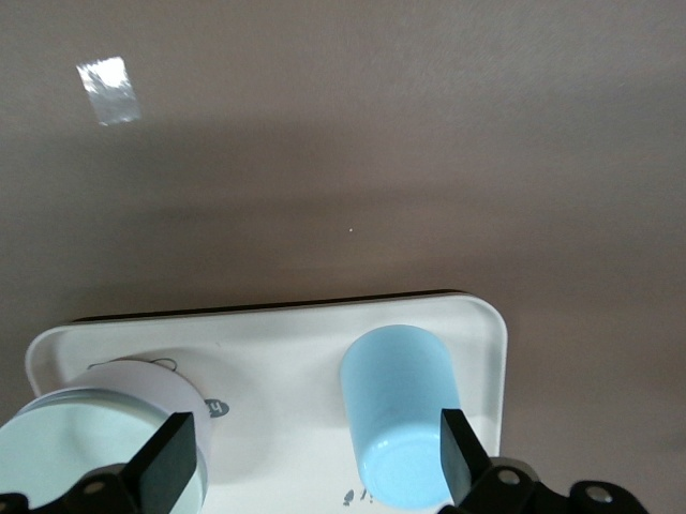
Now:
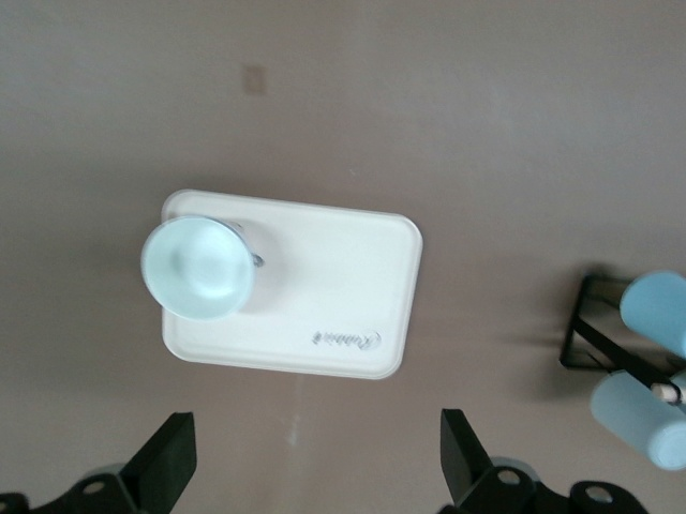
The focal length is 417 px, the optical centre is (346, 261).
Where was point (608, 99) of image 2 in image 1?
out of view
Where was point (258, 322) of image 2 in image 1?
[248, 493]
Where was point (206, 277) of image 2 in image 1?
hidden
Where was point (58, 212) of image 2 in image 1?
out of view
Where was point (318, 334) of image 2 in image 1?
[350, 493]
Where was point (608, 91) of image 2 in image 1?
out of view
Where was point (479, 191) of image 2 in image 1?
[605, 214]
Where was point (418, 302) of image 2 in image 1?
[510, 418]
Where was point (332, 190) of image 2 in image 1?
[321, 269]
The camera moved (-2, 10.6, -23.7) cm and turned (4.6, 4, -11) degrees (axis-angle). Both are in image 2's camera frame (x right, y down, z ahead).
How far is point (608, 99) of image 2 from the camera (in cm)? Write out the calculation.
Same point in image 1: out of view, so can't triangulate
Estimated depth ≈ 47.4 cm
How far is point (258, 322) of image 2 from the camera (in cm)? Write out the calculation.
Same point in image 1: (248, 493)
Lens distortion: small
Without the rotation = (248, 493) rotated by (-4.6, -4, 11) degrees = (162, 517)
Shift in y = 517 − 322 = 195 px
Pixels from centre = 517 − 261 = 256 px
Depth = (focal length × move down − pixels from centre × move ahead) ÷ shift = (417 × 10.6 − 256 × (-23.7)) ÷ 195 = (4420.2 − (-6067.2)) ÷ 195 = 10487.4 ÷ 195 = 53.8 cm
